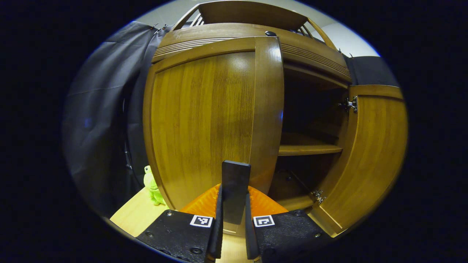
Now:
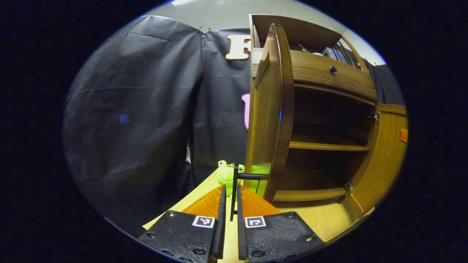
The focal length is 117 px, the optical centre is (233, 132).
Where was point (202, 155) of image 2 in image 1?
[140, 159]
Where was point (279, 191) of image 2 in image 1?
hidden
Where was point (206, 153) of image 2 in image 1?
[143, 156]
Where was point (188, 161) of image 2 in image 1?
[129, 166]
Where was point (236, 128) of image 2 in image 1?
hidden
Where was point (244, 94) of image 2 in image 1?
hidden
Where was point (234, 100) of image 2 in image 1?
hidden
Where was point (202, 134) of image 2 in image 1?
[135, 136]
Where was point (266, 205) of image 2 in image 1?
on the gripper
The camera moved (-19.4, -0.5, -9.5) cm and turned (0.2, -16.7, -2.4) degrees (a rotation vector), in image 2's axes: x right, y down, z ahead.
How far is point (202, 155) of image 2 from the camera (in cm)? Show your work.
In image 1: (140, 159)
Lens distortion: too large to triangulate
Estimated depth ~ 77.8 cm
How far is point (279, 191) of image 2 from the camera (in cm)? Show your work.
In image 1: hidden, so can't triangulate
Estimated depth ~ 45.3 cm
